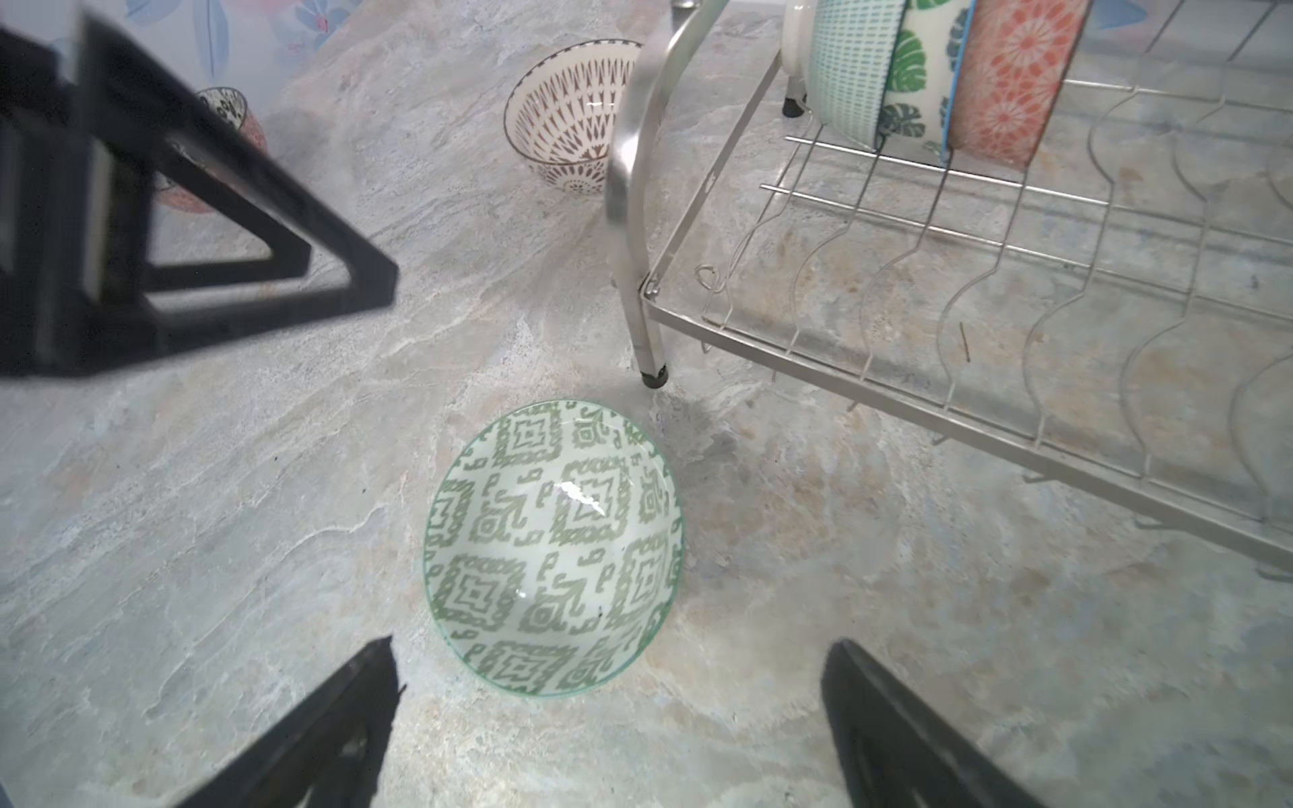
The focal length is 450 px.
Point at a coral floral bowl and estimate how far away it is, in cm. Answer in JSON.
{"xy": [1014, 76], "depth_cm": 17.8}
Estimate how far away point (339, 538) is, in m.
0.280
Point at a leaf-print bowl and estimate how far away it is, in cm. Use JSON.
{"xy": [916, 85], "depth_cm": 19.4}
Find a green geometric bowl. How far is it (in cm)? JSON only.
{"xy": [553, 546], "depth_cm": 24.9}
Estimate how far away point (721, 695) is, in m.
0.211
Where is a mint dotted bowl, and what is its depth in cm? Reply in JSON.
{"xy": [850, 69], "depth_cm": 20.4}
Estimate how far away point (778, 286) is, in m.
0.286
